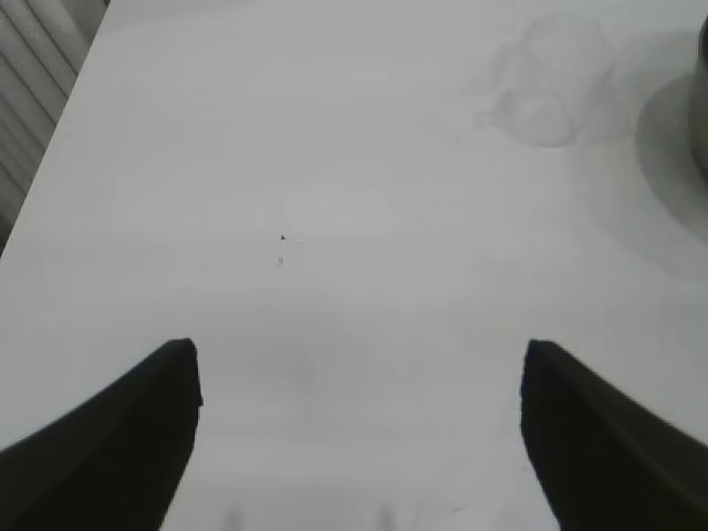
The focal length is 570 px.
Estimate the distance from the camera to the spot at (412,219).

41.4 centimetres

Looking at this photo, what's the depth of the spot at (403,227)?

41.1 centimetres

distance from camera to the spot at (336,173)?

43.9 centimetres

